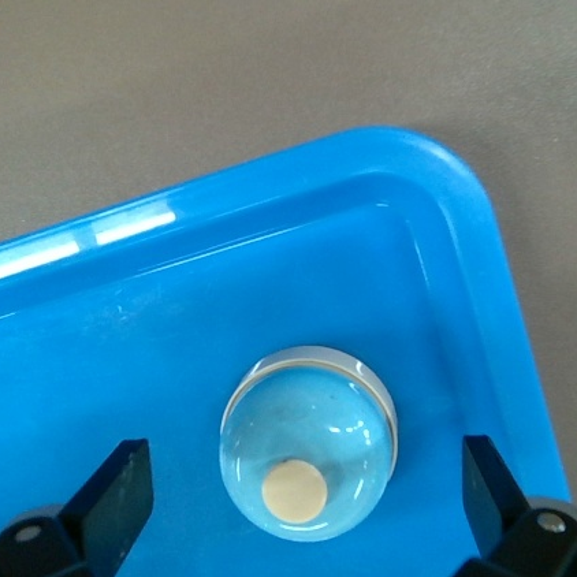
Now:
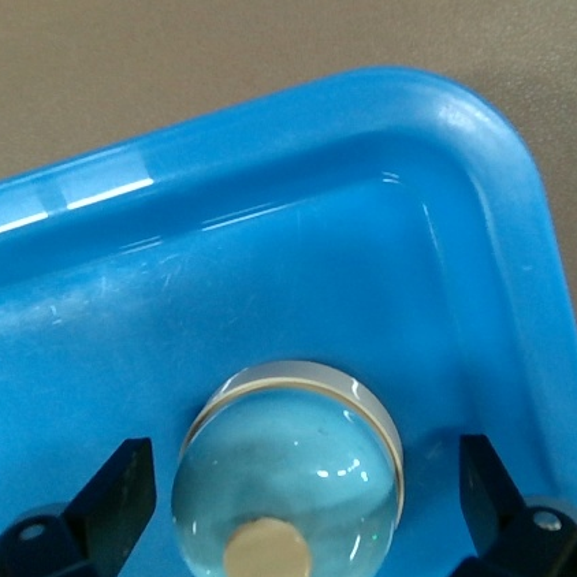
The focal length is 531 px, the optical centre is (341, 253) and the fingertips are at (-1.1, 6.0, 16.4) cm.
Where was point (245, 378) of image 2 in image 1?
[272, 359]
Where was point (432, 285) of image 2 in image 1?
[416, 285]
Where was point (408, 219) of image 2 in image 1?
[396, 235]
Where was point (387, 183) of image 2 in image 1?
[380, 207]
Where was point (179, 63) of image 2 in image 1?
[216, 115]
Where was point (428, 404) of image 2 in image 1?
[415, 375]
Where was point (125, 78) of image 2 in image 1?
[173, 127]
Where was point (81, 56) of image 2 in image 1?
[139, 110]
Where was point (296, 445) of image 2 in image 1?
[313, 408]
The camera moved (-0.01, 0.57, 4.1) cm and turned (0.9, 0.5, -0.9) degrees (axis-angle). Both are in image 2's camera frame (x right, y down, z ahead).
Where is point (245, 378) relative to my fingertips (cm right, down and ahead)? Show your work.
In image 1: (272, 359)
Lens distortion: small
With the camera's turn undone = (272, 359) rotated by (-0.9, -0.5, 0.9) degrees = (265, 367)
Shift in x = 265 − 245 = 20 px
Pixels from centre = 265 − 341 = -76 px
Depth = (focal length × move right − pixels from centre × move ahead) / shift = (531 × (-0.01) − (-76) × 4.1) / 20 = (-5.31 − (-311.6)) / 20 = 306.29 / 20 = 15.3 cm
Right of the camera = (x − centre x) × depth / focal length = (245 − 341) × 15.3 / 531 = -2.8 cm
Down from the camera = (y − centre y) × depth / focal length = (378 − 253) × 15.3 / 531 = 3.6 cm
From the fingertips = (right, down, depth) − fingertips = (-2.8, 3.6, 15.3) − (-1.1, 6.0, 16.4) = (-1.7, -2.4, -1.1) cm
Between the fingers? no
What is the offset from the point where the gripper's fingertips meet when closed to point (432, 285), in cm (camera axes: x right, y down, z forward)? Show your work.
In image 1: (416, 285)
Lens distortion: small
With the camera's turn undone = (416, 285) rotated by (-0.9, -0.5, 0.9) degrees = (411, 294)
Shift in x = 411 − 432 = -21 px
Pixels from centre = 411 − 341 = 70 px
Depth = (focal length × move right − pixels from centre × move ahead) / shift = (531 × (-0.01) − 70 × 4.1) / (-21) = (-5.31 − 287) / (-21) = -292.31 / (-21) = 13.9 cm
Right of the camera = (x − centre x) × depth / focal length = (432 − 341) × 13.9 / 531 = 2.4 cm
Down from the camera = (y − centre y) × depth / focal length = (285 − 253) × 13.9 / 531 = 0.8 cm
From the fingertips = (right, down, depth) − fingertips = (2.4, 0.8, 13.9) − (-1.1, 6.0, 16.4) = (3.5, -5.2, -2.5) cm
Between the fingers? no
